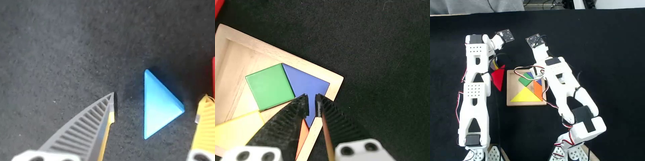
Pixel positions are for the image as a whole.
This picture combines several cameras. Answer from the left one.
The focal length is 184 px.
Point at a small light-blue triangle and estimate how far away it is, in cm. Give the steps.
Position in the image: (160, 104)
Endpoints: (144, 104), (183, 104)
Apparent size = 183 − 144 = 39 px
Physical size ≈ 2.4 cm
Depth = focal length × physical size ÷ apparent size = 184 × 2.4 ÷ 39 = 11.3 cm
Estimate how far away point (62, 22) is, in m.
0.115
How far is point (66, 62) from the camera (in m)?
0.124
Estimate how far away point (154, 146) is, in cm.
13.0
